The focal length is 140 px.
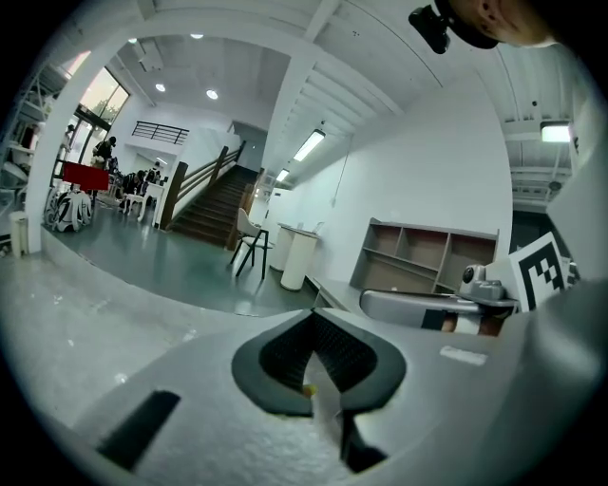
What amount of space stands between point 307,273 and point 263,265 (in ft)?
2.425

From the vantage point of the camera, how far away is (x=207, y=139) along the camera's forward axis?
7.839 ft

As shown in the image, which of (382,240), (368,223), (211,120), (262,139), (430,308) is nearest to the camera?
(430,308)

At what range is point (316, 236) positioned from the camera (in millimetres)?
1708

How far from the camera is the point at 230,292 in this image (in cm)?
116.5

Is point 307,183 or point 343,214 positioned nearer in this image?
point 343,214

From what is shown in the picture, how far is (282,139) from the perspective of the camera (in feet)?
8.819

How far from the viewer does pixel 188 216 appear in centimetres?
247.9

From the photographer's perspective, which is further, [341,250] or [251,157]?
[251,157]

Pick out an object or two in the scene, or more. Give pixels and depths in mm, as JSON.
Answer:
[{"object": "staircase", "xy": [214, 205], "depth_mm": 3016}]

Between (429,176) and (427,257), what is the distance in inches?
24.39

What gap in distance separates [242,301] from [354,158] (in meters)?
2.188

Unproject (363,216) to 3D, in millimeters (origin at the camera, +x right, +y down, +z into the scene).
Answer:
(579, -237, 1426)

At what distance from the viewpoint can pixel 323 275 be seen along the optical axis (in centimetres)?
178.5

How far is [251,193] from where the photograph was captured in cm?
238.6

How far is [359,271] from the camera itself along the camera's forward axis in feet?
3.729

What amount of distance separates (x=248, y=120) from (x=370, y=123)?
420.3 centimetres

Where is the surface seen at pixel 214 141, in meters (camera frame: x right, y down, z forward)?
(-2.262, -2.377, 2.720)
